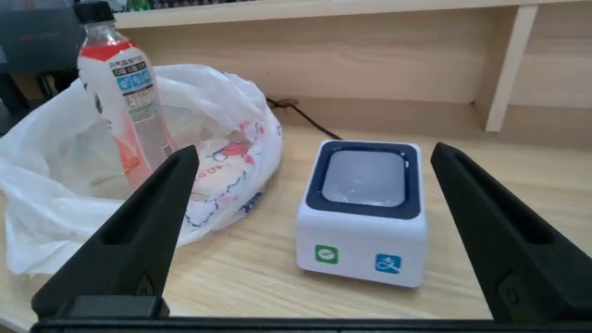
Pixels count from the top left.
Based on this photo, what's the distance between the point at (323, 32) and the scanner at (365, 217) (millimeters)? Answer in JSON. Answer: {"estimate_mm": 398}
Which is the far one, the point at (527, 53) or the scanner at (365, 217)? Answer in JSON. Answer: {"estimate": "point at (527, 53)"}
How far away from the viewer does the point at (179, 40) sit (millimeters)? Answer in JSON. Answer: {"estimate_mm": 621}
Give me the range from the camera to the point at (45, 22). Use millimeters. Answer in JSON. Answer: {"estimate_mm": 539}
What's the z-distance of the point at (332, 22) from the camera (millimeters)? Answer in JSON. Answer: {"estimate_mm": 499}
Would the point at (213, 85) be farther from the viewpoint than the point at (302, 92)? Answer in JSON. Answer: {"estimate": false}
